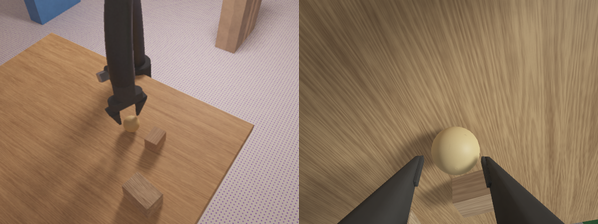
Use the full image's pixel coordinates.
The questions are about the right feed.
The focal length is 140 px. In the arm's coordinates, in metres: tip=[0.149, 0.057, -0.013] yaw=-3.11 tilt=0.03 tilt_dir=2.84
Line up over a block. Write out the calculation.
Block: pixel (472, 195)
Spot straight below the gripper: (451, 133)
Gap right in the image: about 0.022 m
Gap up in the image: about -0.061 m
Image right, in the arm's axes = (cos(yaw), sin(yaw)) = (cos(-3.11), sin(-3.11)) = (-1.000, -0.032)
Image up, in the arm's axes = (-sin(yaw), cos(yaw)) = (0.032, -1.000)
Move = gap right * image right + gap up * image up = 0.022 * (-1.000, -0.032) + (-0.061) * (0.032, -1.000) = (-0.024, 0.060) m
New position = tip + move = (0.149, 0.057) + (-0.024, 0.060) = (0.125, 0.117) m
Length of the move = sqrt((-0.024)^2 + 0.060^2) = 0.065 m
Already lined up (within 0.02 m)? 0.065 >= 0.02, so no
